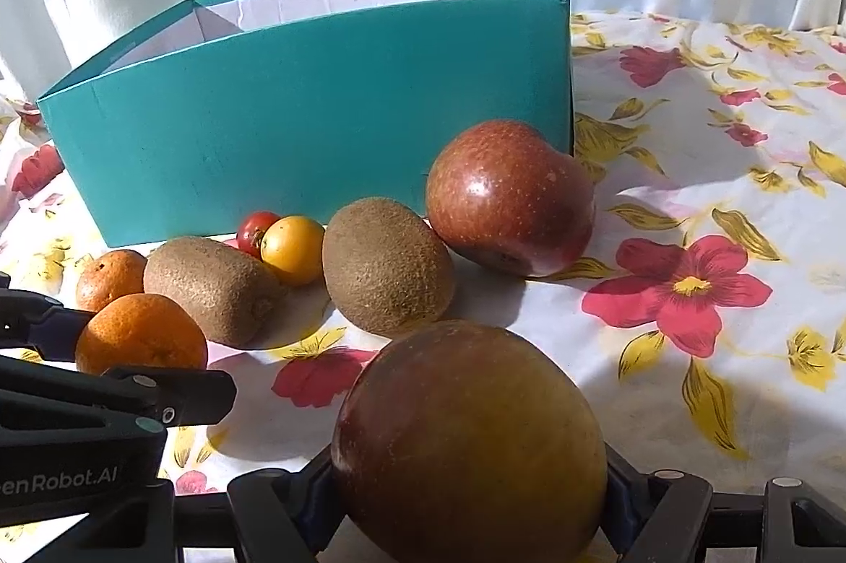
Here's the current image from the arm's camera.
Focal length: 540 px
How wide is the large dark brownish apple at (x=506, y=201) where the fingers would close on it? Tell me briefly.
The large dark brownish apple at (x=506, y=201): about 6.6 cm.
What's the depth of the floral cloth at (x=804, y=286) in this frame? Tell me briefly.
21.0 cm from the camera.
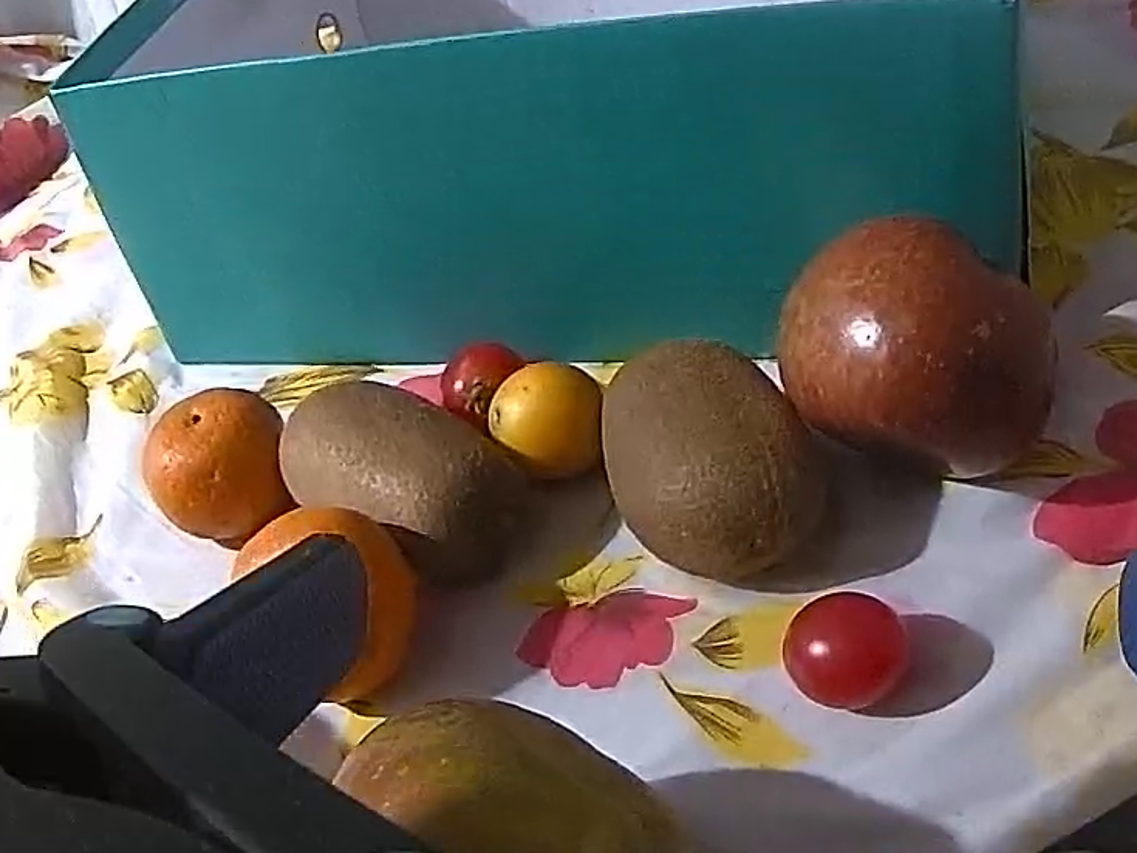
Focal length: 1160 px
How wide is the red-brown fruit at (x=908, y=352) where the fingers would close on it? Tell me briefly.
The red-brown fruit at (x=908, y=352): about 6.6 cm.
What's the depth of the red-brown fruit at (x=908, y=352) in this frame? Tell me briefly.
24.8 cm from the camera.
